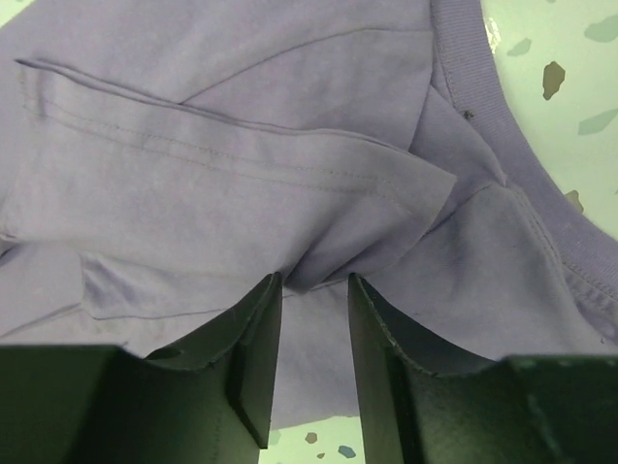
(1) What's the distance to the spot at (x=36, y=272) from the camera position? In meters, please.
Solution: 0.228 m
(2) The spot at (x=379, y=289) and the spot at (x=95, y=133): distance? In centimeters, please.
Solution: 14.1 cm
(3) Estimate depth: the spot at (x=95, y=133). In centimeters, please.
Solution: 16.6 cm
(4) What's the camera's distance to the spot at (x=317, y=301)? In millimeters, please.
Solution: 185 mm
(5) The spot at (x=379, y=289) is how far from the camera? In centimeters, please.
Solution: 16.9 cm
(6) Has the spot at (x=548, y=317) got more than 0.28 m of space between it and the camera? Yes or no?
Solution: no
